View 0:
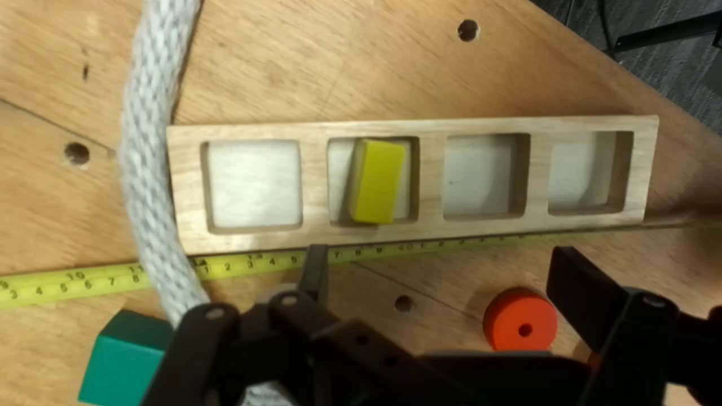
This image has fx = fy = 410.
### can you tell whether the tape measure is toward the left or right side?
left

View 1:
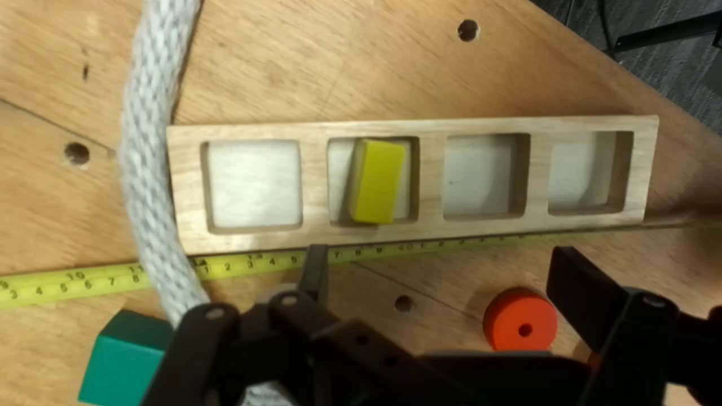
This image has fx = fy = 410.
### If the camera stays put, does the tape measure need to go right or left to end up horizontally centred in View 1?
right

